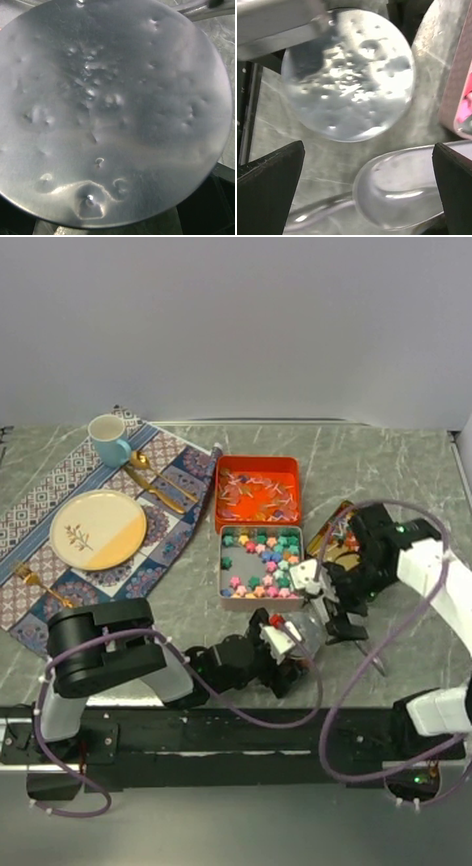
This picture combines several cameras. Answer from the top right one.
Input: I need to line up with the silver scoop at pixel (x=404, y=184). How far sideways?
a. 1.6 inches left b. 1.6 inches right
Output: b
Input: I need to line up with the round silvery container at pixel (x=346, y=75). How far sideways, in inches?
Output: 0.5 inches left
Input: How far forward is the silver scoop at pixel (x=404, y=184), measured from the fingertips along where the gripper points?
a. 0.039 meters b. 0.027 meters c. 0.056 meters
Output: b
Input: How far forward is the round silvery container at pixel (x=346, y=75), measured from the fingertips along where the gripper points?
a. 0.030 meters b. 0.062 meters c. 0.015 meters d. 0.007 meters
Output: a
